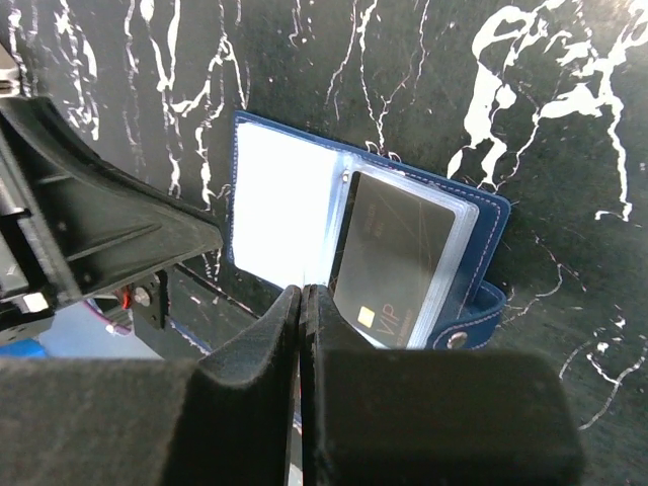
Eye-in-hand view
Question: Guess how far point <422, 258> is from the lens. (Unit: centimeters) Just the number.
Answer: 18.9

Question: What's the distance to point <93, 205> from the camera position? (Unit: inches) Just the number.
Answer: 7.8

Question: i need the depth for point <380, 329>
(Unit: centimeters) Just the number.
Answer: 21.4

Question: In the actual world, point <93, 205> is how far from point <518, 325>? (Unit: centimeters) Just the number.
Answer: 21.4

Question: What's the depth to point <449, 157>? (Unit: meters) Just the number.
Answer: 0.176

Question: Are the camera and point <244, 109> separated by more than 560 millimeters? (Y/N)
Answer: N

